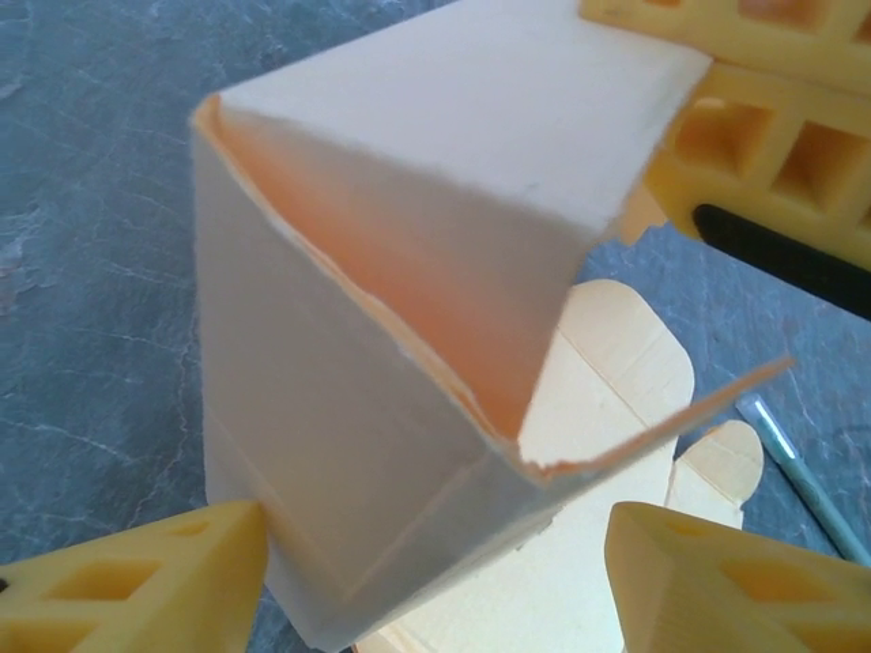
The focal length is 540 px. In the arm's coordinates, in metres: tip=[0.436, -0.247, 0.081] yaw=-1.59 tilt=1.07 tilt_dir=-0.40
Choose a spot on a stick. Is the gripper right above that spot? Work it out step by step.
Stick: pixel (803, 476)
Going straight down, the gripper lands at: (303, 556)
Gap right in the picture ≈ 0.270 m
Gap up in the picture ≈ 0.052 m
Picture right, in the arm's axes = (cos(yaw), sin(yaw)) = (cos(-1.59), sin(-1.59)) = (-0.019, -1.000)
Picture up, in the arm's axes = (-sin(yaw), cos(yaw)) = (1.000, -0.019)
Move = gap right × picture right + gap up × picture up = 0.270 × (-0.019, -1.000) + 0.052 × (1.000, -0.019) = (0.047, -0.271) m
Target = tip + move = (0.436, -0.247) + (0.047, -0.271) = (0.483, -0.518) m
Distance to move = √(0.047² + (-0.271)²) = 0.275 m
Lined up (within 0.02 m)? 0.275 ≥ 0.02, so no
